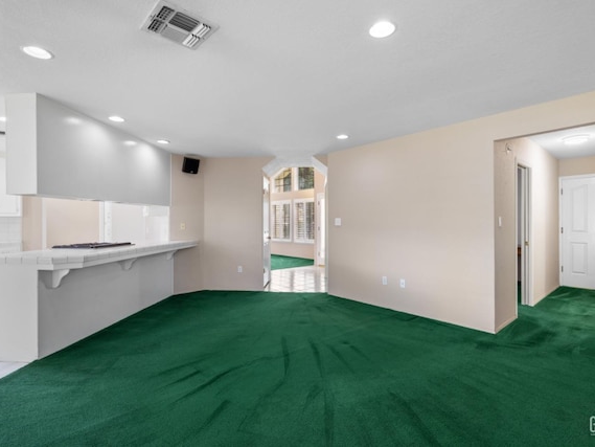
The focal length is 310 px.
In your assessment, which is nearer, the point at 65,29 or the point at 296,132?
the point at 65,29

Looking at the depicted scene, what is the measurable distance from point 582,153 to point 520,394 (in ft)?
16.7

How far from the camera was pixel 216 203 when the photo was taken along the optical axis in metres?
5.78

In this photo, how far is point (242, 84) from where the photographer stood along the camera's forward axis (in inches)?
106

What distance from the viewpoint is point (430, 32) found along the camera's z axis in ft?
6.51

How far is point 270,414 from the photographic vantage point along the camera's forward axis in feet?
6.76

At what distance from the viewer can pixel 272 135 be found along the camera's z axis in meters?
4.31

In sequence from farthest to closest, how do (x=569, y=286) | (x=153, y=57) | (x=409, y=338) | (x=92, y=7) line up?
(x=569, y=286) > (x=409, y=338) > (x=153, y=57) > (x=92, y=7)

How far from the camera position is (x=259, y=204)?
573cm

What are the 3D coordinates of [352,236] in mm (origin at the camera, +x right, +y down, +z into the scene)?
(917, 209, 5099)

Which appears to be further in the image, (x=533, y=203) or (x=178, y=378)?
(x=533, y=203)

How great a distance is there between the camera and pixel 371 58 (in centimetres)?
228

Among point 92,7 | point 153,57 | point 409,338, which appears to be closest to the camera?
point 92,7

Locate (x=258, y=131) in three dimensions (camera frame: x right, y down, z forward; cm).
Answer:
(-52, -123, 410)

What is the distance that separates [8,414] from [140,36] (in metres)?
2.69

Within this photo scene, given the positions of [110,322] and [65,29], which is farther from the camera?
[110,322]

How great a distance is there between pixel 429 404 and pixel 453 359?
2.88 feet

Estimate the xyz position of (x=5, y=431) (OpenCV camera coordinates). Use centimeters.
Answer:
(-181, 129, 189)

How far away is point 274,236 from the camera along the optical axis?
38.2ft

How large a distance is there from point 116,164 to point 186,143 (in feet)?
3.62

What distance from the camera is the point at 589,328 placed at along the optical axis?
3675 millimetres

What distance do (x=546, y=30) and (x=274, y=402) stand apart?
3.06 m

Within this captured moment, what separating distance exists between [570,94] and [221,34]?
3266 millimetres
